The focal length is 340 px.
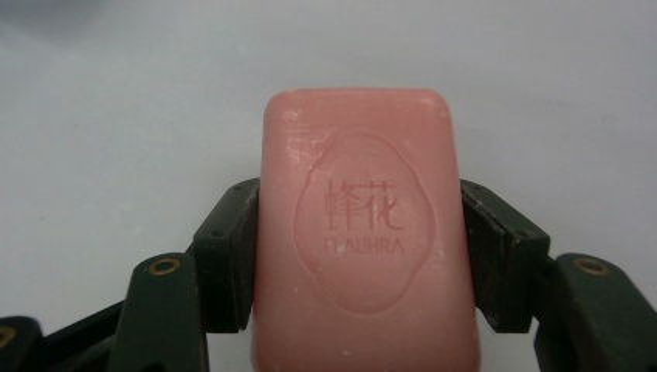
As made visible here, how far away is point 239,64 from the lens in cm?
15.5

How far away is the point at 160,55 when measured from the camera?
0.157 meters

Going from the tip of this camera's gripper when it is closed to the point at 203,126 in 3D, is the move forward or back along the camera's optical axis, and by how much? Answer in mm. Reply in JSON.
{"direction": "forward", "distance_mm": 31}

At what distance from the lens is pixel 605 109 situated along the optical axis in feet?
0.479

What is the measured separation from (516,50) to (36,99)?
8.67 inches

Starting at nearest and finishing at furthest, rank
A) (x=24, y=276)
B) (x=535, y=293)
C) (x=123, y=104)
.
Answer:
(x=535, y=293)
(x=24, y=276)
(x=123, y=104)

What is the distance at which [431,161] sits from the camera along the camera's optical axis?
0.076m

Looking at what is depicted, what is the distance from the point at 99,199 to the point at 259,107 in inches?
2.90

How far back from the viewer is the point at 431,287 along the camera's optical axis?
0.069 m

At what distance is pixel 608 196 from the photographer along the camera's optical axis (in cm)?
13.3

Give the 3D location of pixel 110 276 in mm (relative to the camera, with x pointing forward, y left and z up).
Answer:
(123, 80, -33)

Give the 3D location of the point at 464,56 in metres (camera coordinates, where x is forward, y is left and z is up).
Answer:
(0.156, -0.063, 0.060)

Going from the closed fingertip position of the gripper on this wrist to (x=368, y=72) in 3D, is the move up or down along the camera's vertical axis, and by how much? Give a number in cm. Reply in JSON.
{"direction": "up", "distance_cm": 5.8}

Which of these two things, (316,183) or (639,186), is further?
(639,186)

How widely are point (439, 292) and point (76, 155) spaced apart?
0.150 metres

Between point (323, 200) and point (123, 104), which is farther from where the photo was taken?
point (123, 104)

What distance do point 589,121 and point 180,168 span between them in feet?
0.571

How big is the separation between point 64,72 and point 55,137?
3.4 centimetres

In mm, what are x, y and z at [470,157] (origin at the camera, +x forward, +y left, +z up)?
(138, -58, 12)

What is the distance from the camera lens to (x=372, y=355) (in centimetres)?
6.6

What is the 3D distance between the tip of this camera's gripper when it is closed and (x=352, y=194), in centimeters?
4.0

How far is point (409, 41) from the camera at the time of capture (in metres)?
0.159

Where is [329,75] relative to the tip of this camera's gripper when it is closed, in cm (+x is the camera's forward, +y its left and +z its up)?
(4.0, 0.8, 5.6)

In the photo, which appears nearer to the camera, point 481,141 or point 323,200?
point 323,200

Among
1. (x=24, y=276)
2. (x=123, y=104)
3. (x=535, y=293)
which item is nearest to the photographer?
(x=535, y=293)

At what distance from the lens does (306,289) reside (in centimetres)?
6.9
